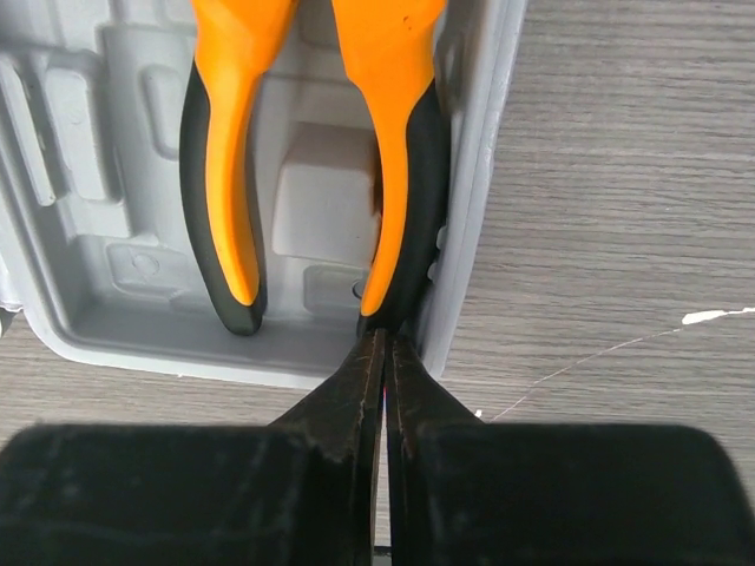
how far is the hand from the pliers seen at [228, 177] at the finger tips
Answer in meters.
It measures 0.065 m.
